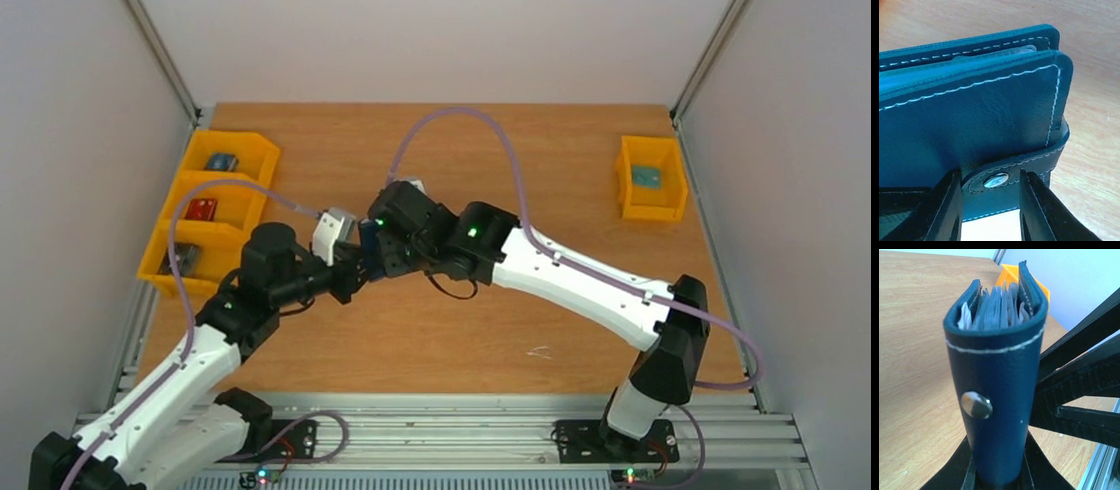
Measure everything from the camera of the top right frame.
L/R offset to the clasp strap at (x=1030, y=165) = 0.6 inches to the right.
